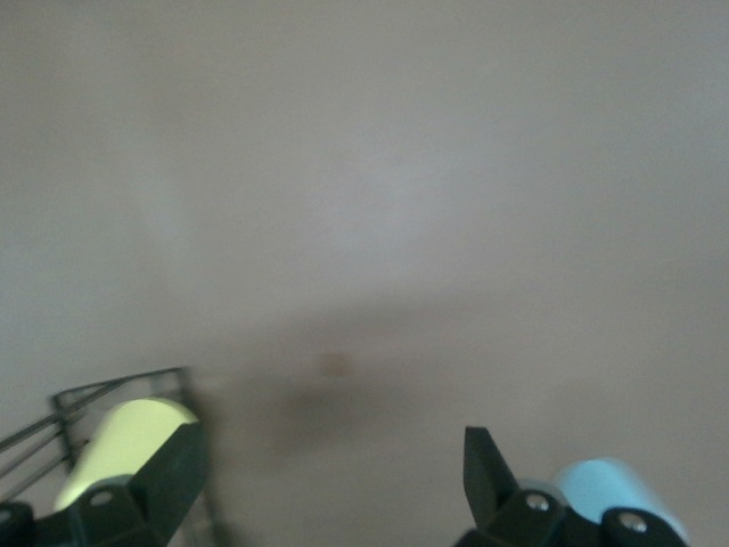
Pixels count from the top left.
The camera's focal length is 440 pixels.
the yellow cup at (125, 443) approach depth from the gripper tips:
5.6 inches
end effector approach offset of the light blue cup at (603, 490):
8.5 inches
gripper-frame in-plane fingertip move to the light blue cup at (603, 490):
right by 9.0 inches / down by 6.4 inches
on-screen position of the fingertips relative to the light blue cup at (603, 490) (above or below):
above
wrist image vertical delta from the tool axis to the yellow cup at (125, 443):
down by 3.0 inches
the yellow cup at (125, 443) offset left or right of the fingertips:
left by 6.3 inches
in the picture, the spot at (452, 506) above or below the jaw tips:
below
